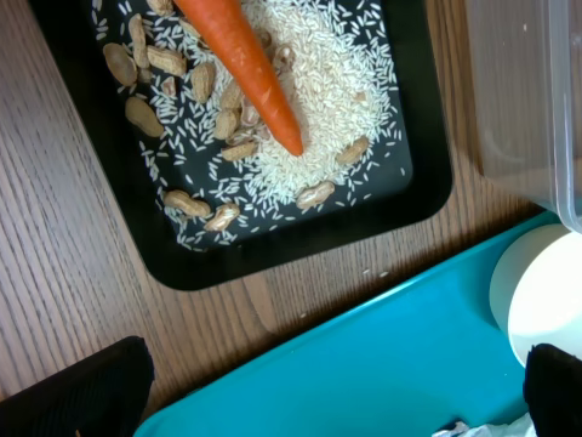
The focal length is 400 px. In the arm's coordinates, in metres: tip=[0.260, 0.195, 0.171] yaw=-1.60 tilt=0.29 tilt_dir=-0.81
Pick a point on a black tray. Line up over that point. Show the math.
Black tray: pixel (188, 271)
Going straight down, the gripper lands at: (284, 204)
Offset right in the image: about -0.061 m
Offset up in the image: about -0.036 m
Image right, in the arm's axes = (cos(yaw), sin(yaw)) = (cos(-1.60), sin(-1.60)) = (-0.029, -1.000)
Image up, in the arm's axes = (-sin(yaw), cos(yaw)) = (1.000, -0.029)
Move = offset right * image right + offset up * image up = -0.061 * (-0.029, -1.000) + (-0.036) * (1.000, -0.029) = (-0.034, 0.062) m
Goal = tip + move = (0.260, 0.195) + (-0.034, 0.062) = (0.226, 0.257) m
Length of the move = sqrt((-0.034)^2 + 0.062^2) = 0.071 m
Already lined up (within 0.02 m)? 0.071 >= 0.02, so no
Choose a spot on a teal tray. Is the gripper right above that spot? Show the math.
Teal tray: pixel (406, 365)
Going straight down, the gripper lands at: (284, 204)
Offset right in the image: about 0.094 m
Offset up in the image: about -0.135 m
Image right, in the arm's axes = (cos(yaw), sin(yaw)) = (cos(-1.60), sin(-1.60)) = (-0.029, -1.000)
Image up, in the arm's axes = (-sin(yaw), cos(yaw)) = (1.000, -0.029)
Move = offset right * image right + offset up * image up = 0.094 * (-0.029, -1.000) + (-0.135) * (1.000, -0.029) = (-0.138, -0.090) m
Goal = tip + move = (0.260, 0.195) + (-0.138, -0.090) = (0.122, 0.105) m
Length of the move = sqrt((-0.138)^2 + (-0.090)^2) = 0.165 m
Lined up (within 0.02 m)? 0.165 >= 0.02, so no
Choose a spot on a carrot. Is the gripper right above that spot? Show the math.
Carrot: pixel (223, 37)
Going straight down, the gripper lands at: (284, 204)
Offset right in the image: about -0.031 m
Offset up in the image: about 0.096 m
Image right, in the arm's axes = (cos(yaw), sin(yaw)) = (cos(-1.60), sin(-1.60)) = (-0.029, -1.000)
Image up, in the arm's axes = (-sin(yaw), cos(yaw)) = (1.000, -0.029)
Move = offset right * image right + offset up * image up = -0.031 * (-0.029, -1.000) + 0.096 * (1.000, -0.029) = (0.097, 0.028) m
Goal = tip + move = (0.260, 0.195) + (0.097, 0.028) = (0.357, 0.223) m
Length of the move = sqrt(0.097^2 + 0.028^2) = 0.101 m
Lined up (within 0.02 m)? 0.101 >= 0.02, so no
